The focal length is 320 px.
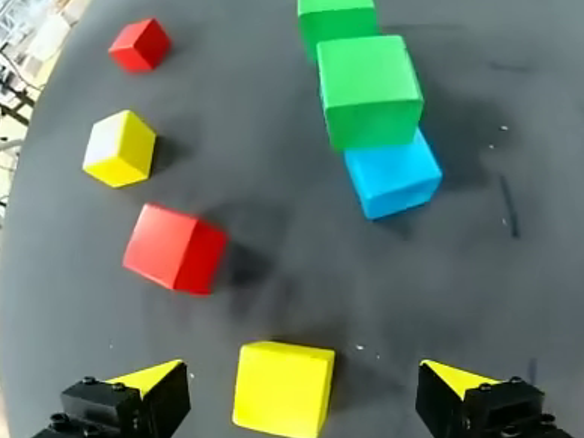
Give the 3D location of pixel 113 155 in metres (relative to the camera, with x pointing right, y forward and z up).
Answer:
(-0.091, 0.143, 0.034)

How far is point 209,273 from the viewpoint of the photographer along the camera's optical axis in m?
0.14

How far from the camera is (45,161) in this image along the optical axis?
0.21 m

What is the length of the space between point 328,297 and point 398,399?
0.174 ft

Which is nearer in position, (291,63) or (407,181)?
(407,181)

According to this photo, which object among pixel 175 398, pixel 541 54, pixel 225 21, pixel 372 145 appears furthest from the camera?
pixel 225 21

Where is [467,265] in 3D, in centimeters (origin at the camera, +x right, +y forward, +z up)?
(7.4, 12.0, -1.9)

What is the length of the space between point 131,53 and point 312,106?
140mm

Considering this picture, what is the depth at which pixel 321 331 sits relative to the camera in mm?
125

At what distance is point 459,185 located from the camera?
0.427ft

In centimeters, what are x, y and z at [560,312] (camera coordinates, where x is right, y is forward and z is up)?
(12.3, 10.2, -3.9)

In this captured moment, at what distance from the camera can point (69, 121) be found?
215 mm

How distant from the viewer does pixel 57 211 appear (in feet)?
0.61

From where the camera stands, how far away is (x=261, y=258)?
0.14m

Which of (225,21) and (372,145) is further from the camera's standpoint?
(225,21)

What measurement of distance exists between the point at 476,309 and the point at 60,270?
0.788 ft

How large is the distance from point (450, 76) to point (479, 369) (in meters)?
0.15

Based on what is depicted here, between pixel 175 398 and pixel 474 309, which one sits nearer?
pixel 175 398

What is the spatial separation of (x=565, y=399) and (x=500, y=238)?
8.8cm

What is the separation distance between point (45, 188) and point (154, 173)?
12.2 centimetres

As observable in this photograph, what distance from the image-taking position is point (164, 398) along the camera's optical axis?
79mm

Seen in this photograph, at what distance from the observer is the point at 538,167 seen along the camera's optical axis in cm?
12.3

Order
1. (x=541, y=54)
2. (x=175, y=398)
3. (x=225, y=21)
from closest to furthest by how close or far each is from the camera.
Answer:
(x=175, y=398)
(x=541, y=54)
(x=225, y=21)
